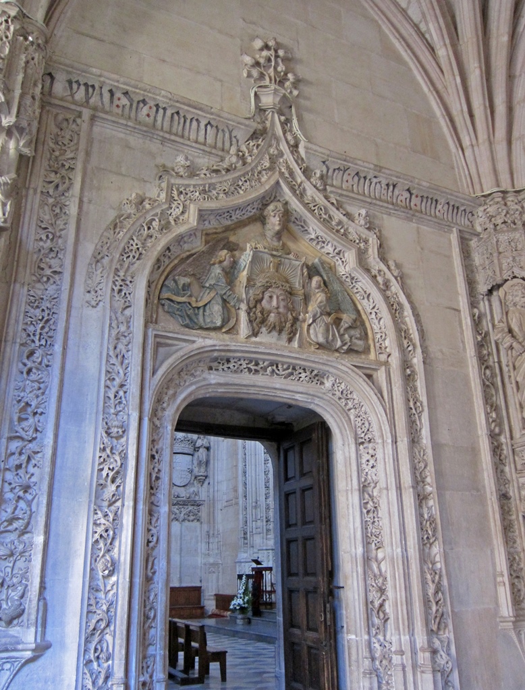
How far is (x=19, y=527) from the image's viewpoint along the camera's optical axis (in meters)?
4.25

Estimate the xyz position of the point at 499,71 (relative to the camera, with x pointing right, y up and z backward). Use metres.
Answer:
(2.82, 3.28, -7.73)

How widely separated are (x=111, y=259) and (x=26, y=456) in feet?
5.57

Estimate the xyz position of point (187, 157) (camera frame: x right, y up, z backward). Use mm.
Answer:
(-685, 1726, -5945)

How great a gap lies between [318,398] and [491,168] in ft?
12.3

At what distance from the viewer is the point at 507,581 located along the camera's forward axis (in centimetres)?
607

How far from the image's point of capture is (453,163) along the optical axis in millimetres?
7805

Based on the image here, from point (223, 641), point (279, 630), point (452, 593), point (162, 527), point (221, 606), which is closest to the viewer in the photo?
point (162, 527)

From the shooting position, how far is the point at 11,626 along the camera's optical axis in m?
4.04

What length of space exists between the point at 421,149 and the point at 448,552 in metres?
4.53

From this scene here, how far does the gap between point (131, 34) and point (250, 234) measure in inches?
85.7

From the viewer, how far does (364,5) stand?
795cm

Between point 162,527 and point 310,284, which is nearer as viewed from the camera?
point 162,527

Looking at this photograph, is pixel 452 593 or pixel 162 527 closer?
pixel 162 527

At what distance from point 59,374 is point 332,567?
3.29 metres

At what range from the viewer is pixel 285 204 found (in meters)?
6.38

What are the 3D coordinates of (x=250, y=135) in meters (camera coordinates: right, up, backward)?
(-0.12, 2.05, -6.33)

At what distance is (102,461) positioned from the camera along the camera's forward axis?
15.3ft

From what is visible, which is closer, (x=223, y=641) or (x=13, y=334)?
(x=13, y=334)

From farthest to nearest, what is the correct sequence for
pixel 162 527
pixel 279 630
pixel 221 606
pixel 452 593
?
1. pixel 221 606
2. pixel 279 630
3. pixel 452 593
4. pixel 162 527

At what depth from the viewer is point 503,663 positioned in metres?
5.87

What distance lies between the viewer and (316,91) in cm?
704

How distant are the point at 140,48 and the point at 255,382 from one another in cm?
335
